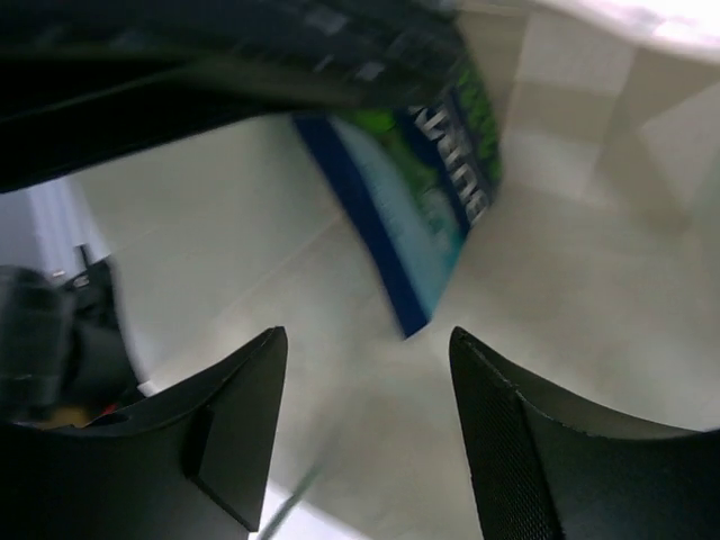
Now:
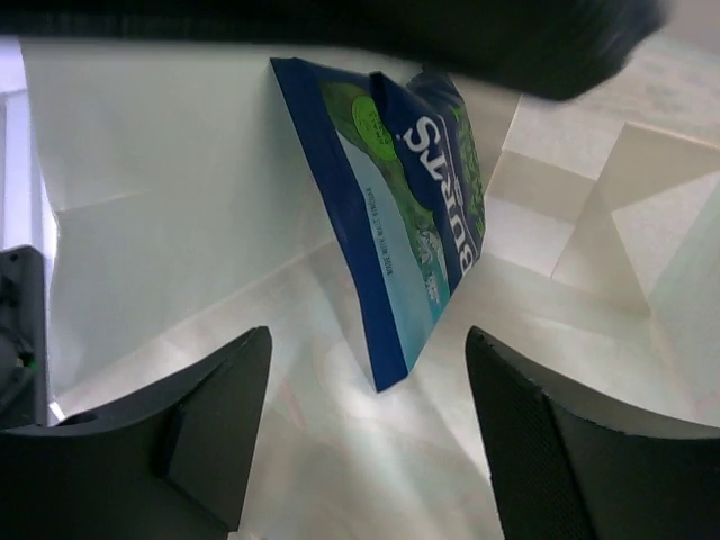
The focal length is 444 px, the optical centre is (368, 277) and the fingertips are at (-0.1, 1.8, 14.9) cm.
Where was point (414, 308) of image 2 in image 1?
[426, 262]
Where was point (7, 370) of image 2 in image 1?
[112, 358]
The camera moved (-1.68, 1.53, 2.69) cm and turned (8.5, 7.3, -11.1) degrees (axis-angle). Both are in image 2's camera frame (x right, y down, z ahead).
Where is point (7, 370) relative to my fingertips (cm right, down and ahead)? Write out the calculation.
Match in image 1: (112, 358)
Lens distortion: small
Corrected for the turn = (112, 358) rotated by (-8.5, -7.3, 11.1) degrees = (1, 375)
Shift in x = 1 - 7 = -6 px, too small to triangulate
Depth ~ 28.0 cm
Right of the camera ~ -23.2 cm
Down from the camera ~ 6.0 cm
Offset = (right, down, depth) - fingertips = (-23.2, 6.0, 28.0) - (-0.1, 1.8, 14.9) = (-23.1, 4.2, 13.1) cm
Between the fingers? no
